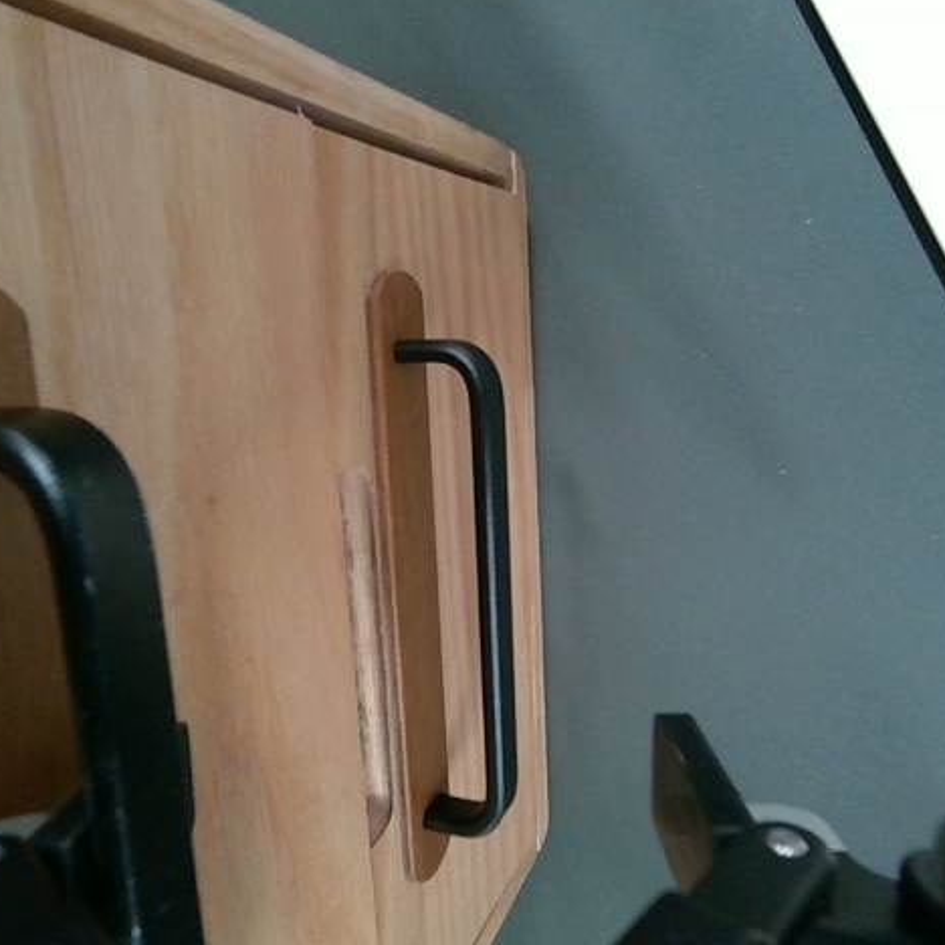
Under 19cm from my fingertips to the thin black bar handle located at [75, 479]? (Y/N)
Y.

